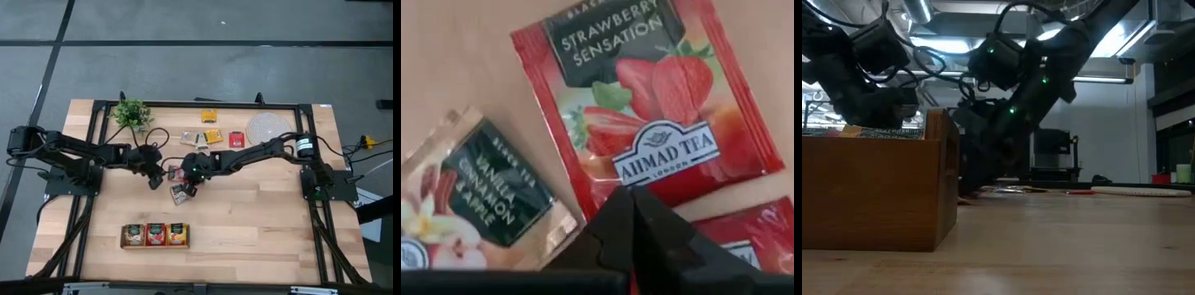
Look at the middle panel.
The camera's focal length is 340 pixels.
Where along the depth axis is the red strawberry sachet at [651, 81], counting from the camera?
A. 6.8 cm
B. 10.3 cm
B.

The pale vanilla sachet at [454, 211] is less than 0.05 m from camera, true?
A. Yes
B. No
B.

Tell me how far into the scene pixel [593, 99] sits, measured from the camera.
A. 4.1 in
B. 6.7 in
A.

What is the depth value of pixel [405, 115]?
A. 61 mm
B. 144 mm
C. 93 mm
B.

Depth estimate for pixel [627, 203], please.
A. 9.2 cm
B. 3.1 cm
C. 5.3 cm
A.

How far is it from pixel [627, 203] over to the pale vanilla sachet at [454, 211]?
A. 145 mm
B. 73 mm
B.

